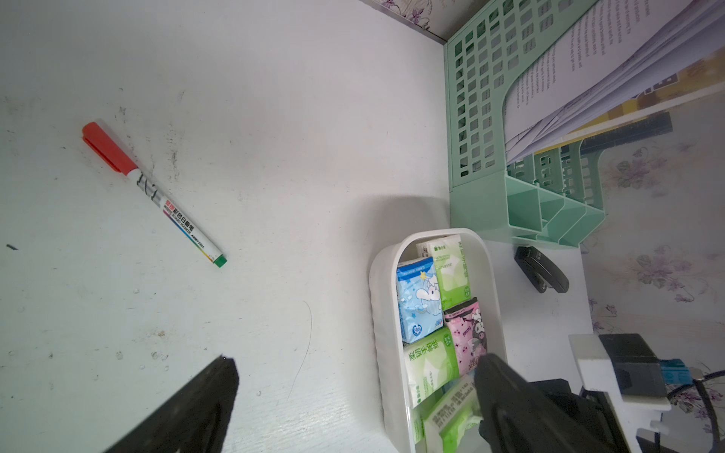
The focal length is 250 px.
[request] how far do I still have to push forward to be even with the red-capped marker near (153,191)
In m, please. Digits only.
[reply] 0.139
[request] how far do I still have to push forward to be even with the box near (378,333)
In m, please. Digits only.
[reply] 0.142
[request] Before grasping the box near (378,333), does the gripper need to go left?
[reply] No.
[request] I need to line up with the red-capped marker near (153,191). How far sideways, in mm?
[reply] 171 to the left
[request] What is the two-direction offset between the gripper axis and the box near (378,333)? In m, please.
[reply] 0.024 to the right; 0.146 down
